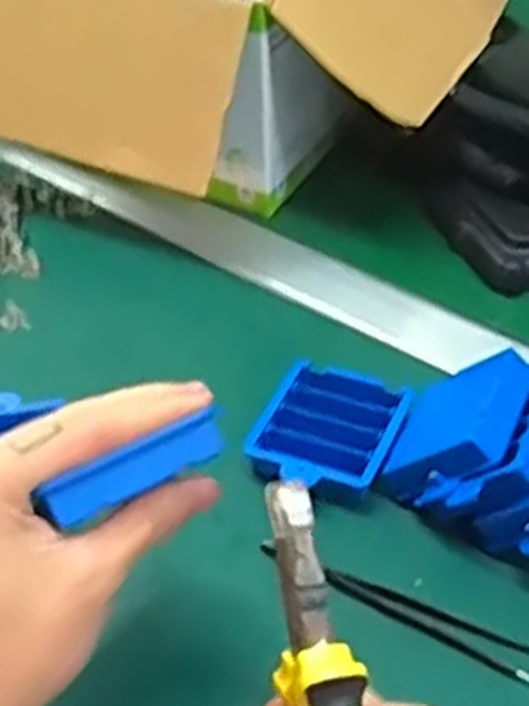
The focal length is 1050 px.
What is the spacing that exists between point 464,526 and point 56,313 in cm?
26.8

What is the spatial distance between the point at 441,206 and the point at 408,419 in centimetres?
18.5

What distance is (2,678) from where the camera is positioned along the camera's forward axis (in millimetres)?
329

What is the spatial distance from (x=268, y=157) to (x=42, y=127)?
0.437ft

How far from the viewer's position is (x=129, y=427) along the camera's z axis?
355 millimetres

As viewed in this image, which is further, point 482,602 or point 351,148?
point 351,148

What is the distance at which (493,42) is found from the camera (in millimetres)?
650

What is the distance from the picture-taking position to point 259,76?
1.953 ft

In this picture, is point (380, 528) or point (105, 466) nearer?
point (105, 466)

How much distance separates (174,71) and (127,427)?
29.8cm

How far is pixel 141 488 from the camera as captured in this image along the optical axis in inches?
14.06

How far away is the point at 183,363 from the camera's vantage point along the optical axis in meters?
0.576

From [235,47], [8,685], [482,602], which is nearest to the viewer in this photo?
[8,685]

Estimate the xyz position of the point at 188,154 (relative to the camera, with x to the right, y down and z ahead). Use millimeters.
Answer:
(-41, -107, 591)

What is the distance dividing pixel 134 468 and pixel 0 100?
365mm

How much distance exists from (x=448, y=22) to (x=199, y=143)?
0.548ft

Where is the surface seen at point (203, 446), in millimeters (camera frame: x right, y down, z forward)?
(-21, 33, 366)

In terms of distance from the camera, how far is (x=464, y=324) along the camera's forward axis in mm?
592

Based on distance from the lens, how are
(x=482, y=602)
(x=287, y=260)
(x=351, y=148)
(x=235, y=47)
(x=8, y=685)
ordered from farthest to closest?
(x=351, y=148), (x=287, y=260), (x=235, y=47), (x=482, y=602), (x=8, y=685)

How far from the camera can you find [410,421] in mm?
491

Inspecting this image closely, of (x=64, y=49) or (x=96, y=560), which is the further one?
(x=64, y=49)

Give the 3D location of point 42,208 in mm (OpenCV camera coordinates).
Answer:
(-138, -89, 676)

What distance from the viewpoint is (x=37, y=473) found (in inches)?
13.47
